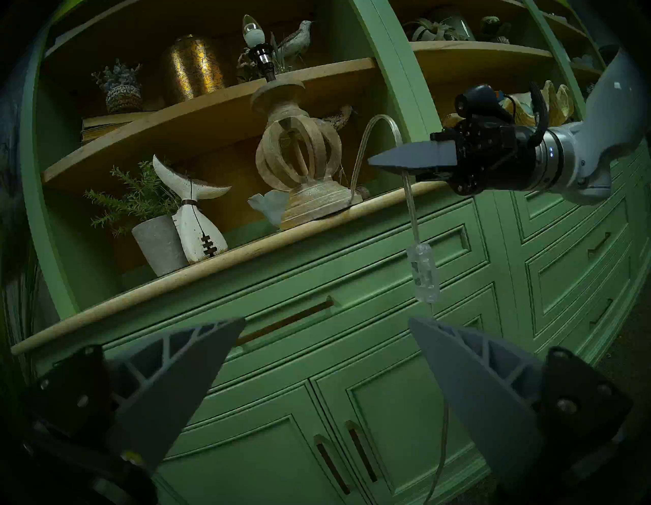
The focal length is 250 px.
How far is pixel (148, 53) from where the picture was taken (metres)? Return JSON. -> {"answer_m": 0.586}
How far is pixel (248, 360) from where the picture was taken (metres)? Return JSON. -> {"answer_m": 0.371}
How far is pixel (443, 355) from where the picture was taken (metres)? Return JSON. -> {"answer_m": 0.086}
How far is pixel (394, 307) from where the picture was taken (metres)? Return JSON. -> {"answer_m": 0.421}
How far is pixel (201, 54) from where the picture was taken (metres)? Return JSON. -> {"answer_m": 0.533}
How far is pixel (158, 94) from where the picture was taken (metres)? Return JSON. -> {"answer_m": 0.630}
